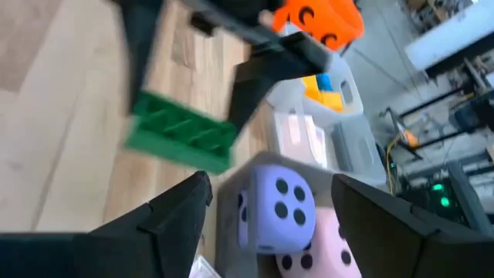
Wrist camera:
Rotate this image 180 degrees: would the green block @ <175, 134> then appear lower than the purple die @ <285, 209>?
Yes.
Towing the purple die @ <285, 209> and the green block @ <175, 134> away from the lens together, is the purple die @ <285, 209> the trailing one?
No.
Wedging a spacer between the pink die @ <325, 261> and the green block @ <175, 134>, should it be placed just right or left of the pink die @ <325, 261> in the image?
Left.
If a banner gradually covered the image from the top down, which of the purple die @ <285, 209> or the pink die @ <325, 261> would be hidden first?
The purple die.
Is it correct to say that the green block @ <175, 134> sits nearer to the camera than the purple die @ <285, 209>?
Yes.
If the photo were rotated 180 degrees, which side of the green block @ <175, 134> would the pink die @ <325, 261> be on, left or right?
Left.
